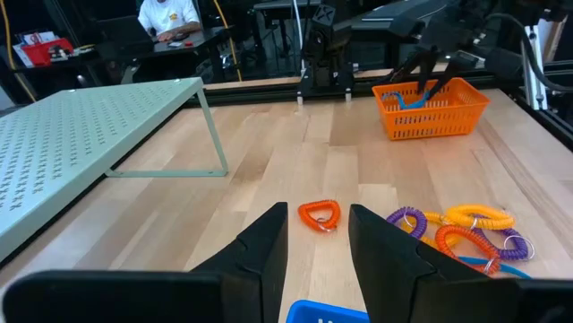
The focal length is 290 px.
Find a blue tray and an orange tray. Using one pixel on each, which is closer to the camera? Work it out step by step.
Blue tray: at (313, 309), depth ≈ 20.3 cm
Orange tray: at (448, 116), depth ≈ 43.7 cm
Comparison: 20.3 < 43.7
Closer to the camera: blue tray
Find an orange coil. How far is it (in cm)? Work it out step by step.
Position in the image: (325, 225)
Edge pixels: (300, 215), (339, 215)
Size in pixels = 339 - 300 = 39 px
True size ≈ 4.8 cm
Distance from the camera = focal length · true size / size in pixels = 290 · 4.8 / 39 = 35.7 cm
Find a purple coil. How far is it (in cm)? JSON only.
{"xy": [406, 210], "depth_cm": 32.5}
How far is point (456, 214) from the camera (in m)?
0.31
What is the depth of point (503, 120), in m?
0.46
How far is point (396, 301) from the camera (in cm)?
6.9
